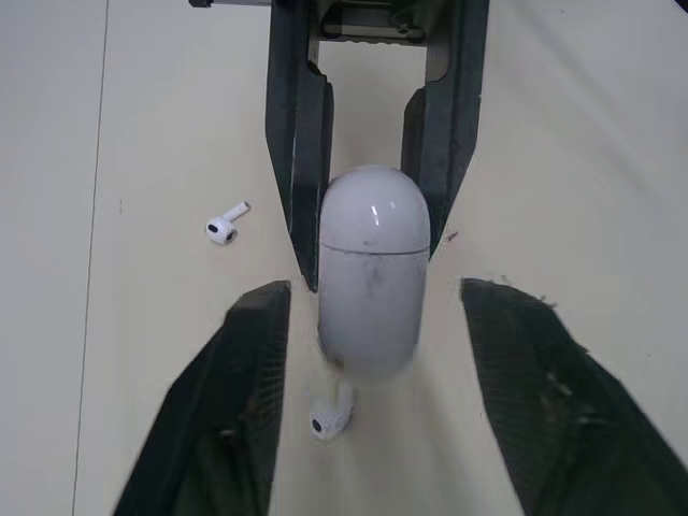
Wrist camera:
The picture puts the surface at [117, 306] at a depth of 10 in.
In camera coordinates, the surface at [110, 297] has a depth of 10 in.
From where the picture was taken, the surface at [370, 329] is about 3 in away.
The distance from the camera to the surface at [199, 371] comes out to 3 in.
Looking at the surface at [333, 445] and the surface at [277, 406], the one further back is the surface at [333, 445].
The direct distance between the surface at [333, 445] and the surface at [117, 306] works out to 6 in.
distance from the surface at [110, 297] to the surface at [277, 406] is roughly 9 in
